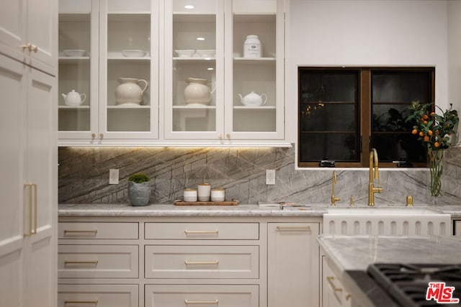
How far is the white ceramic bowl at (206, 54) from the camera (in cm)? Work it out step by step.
Endpoints: (195, 53), (215, 53)
Actual size ≈ 14.5 cm
Apparent size = 215 - 195 = 20 px
Focal length ≈ 430 px
Distance = focal length × actual size / apparent size = 430 × 14.5 / 20 = 311.8 cm
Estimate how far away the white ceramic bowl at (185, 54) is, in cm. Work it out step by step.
Endpoints: (174, 51), (195, 51)
Actual size ≈ 15.3 cm
Apparent size = 195 - 174 = 21 px
Distance = focal length × actual size / apparent size = 430 × 15.3 / 21 = 313.3 cm
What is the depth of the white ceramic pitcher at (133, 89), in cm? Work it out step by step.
Endpoints: (115, 88), (147, 88)
Actual size ≈ 23.1 cm
Apparent size = 147 - 115 = 32 px
Distance = focal length × actual size / apparent size = 430 × 23.1 / 32 = 310.4 cm
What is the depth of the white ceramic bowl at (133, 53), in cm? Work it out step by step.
Endpoints: (121, 53), (146, 53)
Actual size ≈ 18.9 cm
Apparent size = 146 - 121 = 25 px
Distance = focal length × actual size / apparent size = 430 × 18.9 / 25 = 325.1 cm
